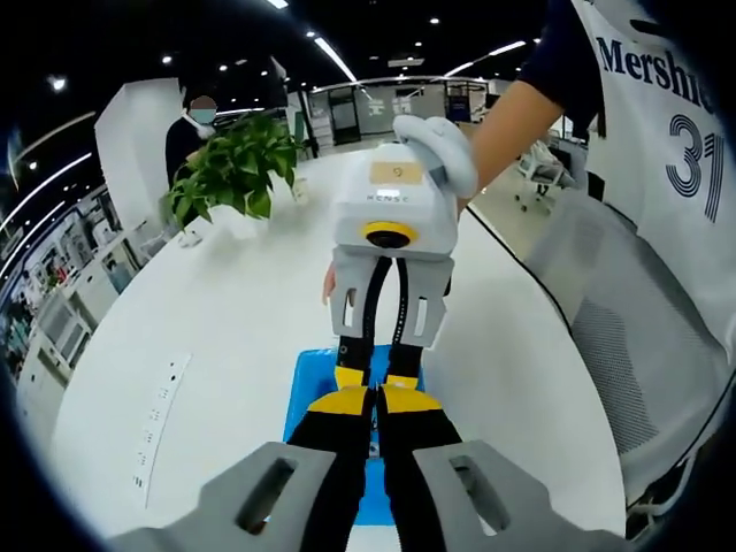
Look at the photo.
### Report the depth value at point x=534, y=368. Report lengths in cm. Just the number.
22.6

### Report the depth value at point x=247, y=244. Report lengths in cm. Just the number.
58.1

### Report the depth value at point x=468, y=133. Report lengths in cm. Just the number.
400.1

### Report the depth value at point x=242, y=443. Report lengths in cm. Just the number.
19.6

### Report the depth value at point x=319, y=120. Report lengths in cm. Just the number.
527.7

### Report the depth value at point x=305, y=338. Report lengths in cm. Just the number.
31.6

